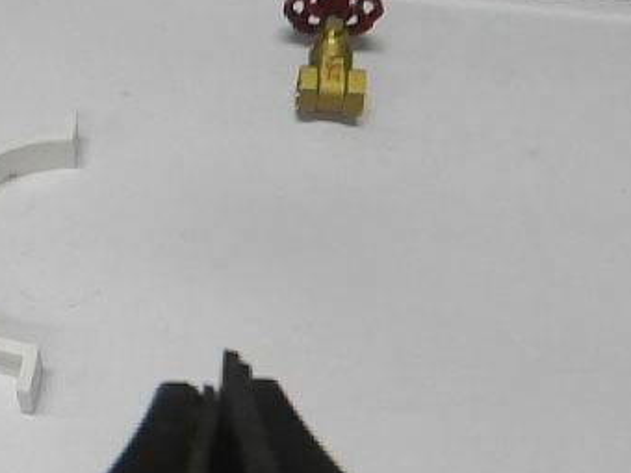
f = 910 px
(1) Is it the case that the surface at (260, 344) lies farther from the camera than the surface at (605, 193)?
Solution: no
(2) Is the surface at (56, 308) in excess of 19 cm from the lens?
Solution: yes
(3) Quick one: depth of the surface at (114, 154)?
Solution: roughly 44.6 cm
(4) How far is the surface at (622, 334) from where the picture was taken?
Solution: roughly 42.4 cm
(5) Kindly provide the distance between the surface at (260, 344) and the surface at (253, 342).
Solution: roughly 0.3 cm
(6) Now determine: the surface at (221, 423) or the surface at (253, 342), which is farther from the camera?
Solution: the surface at (253, 342)
